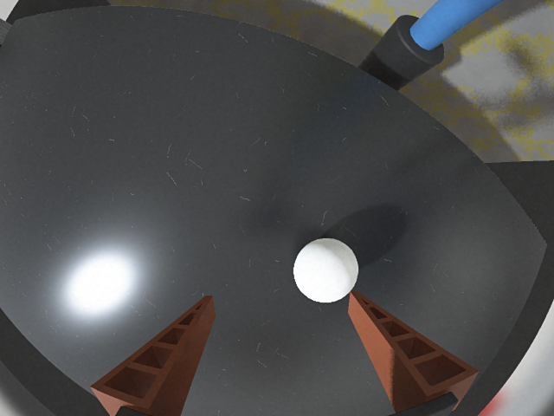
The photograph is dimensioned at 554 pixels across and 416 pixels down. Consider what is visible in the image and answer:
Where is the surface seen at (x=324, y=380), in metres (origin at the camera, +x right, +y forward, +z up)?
(0.074, 0.283, -0.271)

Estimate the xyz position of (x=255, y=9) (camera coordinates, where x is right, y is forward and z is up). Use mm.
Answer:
(-60, 476, 566)

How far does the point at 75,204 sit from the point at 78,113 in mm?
132

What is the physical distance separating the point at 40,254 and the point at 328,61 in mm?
545

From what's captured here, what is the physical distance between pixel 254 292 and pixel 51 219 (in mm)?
342

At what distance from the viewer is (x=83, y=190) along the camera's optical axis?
0.236 meters

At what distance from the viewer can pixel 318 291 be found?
0.648 ft

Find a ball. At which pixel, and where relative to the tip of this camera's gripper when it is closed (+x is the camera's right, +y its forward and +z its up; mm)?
(325,269), offset (40, 61, 7)

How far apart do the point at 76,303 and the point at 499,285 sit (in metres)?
0.785

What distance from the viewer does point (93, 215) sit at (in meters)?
0.241

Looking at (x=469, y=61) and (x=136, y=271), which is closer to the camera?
(x=136, y=271)

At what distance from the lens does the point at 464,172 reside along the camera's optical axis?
25.8cm

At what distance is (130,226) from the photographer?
0.245m

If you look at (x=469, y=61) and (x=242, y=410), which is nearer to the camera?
(x=242, y=410)

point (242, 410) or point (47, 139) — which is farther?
point (242, 410)

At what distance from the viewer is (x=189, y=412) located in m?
0.283

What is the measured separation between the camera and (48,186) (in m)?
0.231

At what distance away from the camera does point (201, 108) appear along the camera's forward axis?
23.5 centimetres
